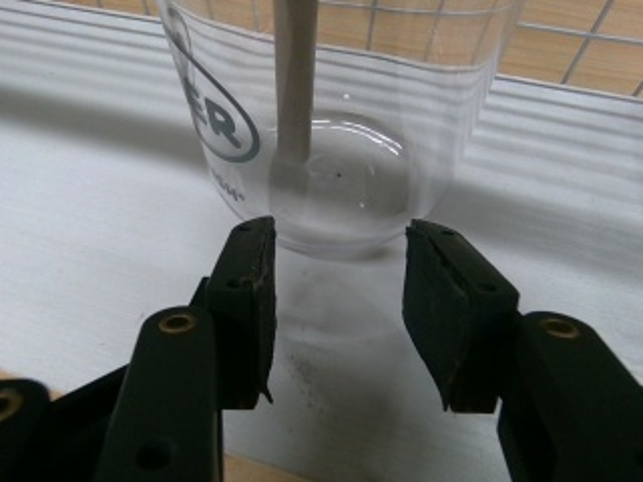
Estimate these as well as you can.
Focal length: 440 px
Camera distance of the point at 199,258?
about 0.125 meters

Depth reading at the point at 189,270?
about 0.122 meters

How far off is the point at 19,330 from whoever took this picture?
about 0.113 meters

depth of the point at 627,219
about 0.133 meters

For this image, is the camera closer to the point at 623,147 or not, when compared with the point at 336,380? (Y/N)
N

